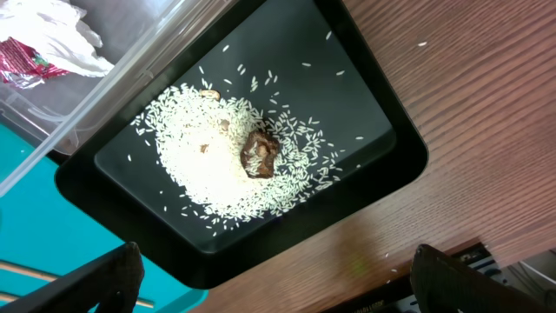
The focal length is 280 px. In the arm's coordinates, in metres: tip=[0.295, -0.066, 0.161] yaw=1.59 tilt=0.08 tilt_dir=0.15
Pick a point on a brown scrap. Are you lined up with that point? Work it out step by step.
Brown scrap: pixel (259, 153)
Spot straight below the gripper: (274, 102)
Error right in the picture ≈ -0.013 m
Error up in the picture ≈ -0.038 m
Picture right, in the arm's axes = (cos(yaw), sin(yaw)) = (cos(1.59), sin(1.59)) = (-0.019, 1.000)
Picture up, in the arm's axes = (-sin(yaw), cos(yaw)) = (-1.000, -0.019)
Move = error right × picture right + error up × picture up = -0.013 × (-0.019, 1.000) + (-0.038) × (-1.000, -0.019) = (0.038, -0.012) m
New position = tip + move = (0.295, -0.066) + (0.038, -0.012) = (0.333, -0.078) m
Length of the move = √(0.038² + (-0.012)²) = 0.040 m
Lined up (within 0.02 m)? 0.040 ≥ 0.02, so no
